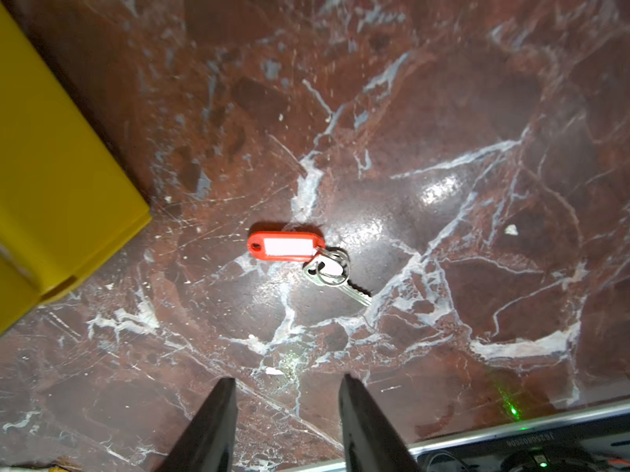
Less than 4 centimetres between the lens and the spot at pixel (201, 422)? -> No.
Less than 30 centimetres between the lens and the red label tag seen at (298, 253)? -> Yes.
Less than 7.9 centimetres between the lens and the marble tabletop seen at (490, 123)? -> No.
